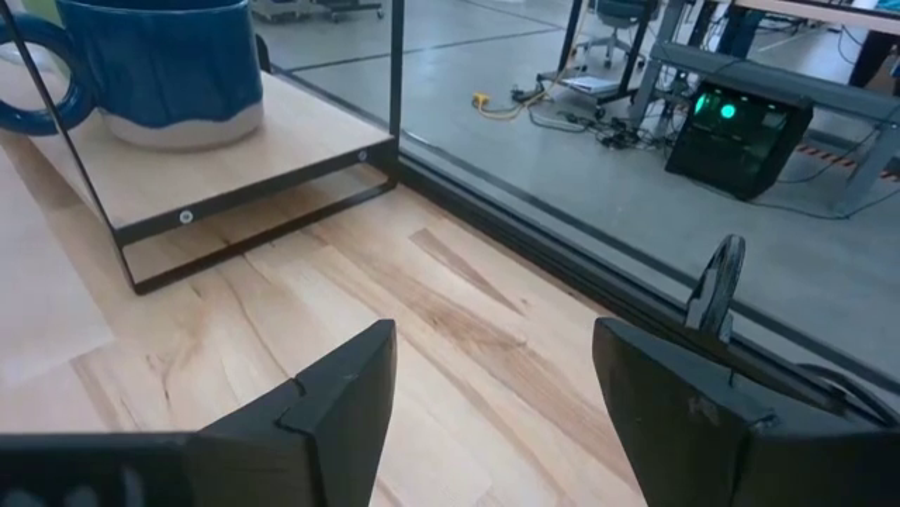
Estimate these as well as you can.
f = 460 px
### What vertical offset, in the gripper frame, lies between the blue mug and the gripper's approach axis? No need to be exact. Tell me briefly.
Around 3 in up, I think.

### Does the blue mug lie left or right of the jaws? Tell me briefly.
Should be left.

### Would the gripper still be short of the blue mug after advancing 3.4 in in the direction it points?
Yes

